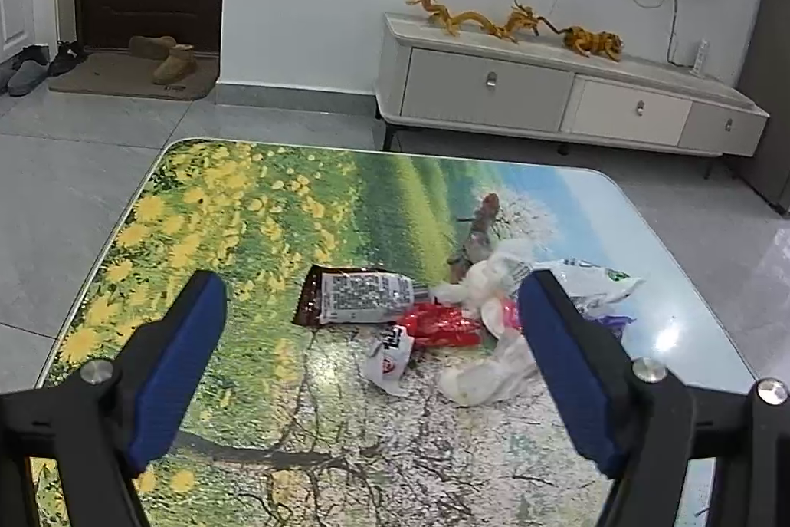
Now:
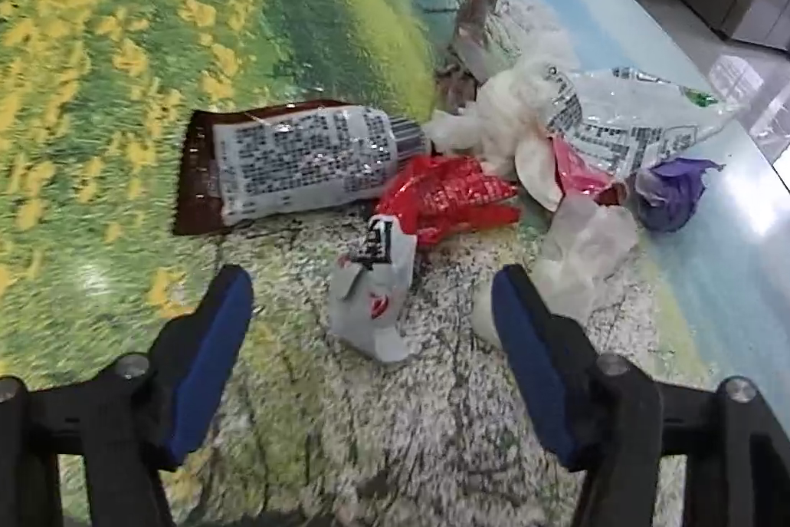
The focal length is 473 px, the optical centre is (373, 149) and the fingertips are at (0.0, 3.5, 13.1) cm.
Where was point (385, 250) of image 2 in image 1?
[396, 341]
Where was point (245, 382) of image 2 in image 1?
[315, 393]
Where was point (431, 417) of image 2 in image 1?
[406, 426]
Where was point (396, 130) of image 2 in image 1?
[414, 288]
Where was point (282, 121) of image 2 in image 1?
[356, 276]
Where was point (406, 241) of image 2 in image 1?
[408, 339]
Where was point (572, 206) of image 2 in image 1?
[507, 336]
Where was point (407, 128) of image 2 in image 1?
[420, 287]
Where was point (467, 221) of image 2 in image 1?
[447, 338]
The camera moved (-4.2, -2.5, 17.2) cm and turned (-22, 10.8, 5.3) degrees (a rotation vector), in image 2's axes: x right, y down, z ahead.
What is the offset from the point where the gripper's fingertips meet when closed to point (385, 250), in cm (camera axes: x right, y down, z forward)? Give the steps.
Match in image 1: (396, 341)
Lens distortion: too large to triangulate
Depth by eye ≈ 15.6 cm
Right of the camera = (x − centre x) × depth ÷ focal length = (385 − 373) × 15.6 ÷ 473 = 0.4 cm
Down from the camera = (y − centre y) × depth ÷ focal length = (250 − 149) × 15.6 ÷ 473 = 3.3 cm
Offset = (right, down, depth) − fingertips = (0.4, 3.3, 15.6) − (0.0, 3.5, 13.1) = (0.4, -0.2, 2.5) cm
Would closing now pinch that exact spot? no
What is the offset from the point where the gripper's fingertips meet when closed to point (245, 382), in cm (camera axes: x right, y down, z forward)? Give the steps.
Match in image 1: (315, 393)
Lens distortion: too large to triangulate
Depth by eye ≈ 13.8 cm
Right of the camera ≈ -4.2 cm
Down from the camera ≈ 7.7 cm
Offset = (right, down, depth) − fingertips = (-4.2, 7.7, 13.8) − (0.0, 3.5, 13.1) = (-4.2, 4.2, 0.7) cm
Would closing now pinch that exact spot? no
